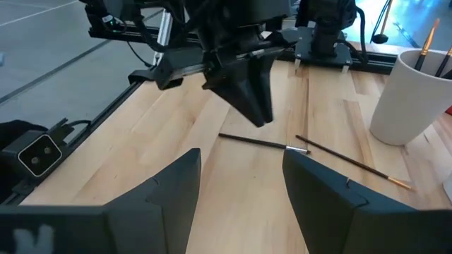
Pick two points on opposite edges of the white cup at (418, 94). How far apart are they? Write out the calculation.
Real size ≈ 13.7 cm
Endpoints: (397, 145), (437, 51)
Apparent size = √((437 - 397)² + (145 - 51)²) = 102 px
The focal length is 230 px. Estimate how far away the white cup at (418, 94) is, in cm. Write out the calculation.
Distance = focal length × real size / apparent size = 230 × 13.7 / 102 = 30.9 cm
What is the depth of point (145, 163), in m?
0.321
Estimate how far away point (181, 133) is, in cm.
36.6
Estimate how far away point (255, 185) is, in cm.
29.5
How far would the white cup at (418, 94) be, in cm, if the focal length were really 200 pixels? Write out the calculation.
Distance = focal length × real size / apparent size = 200 × 13.7 / 102 = 26.9 cm
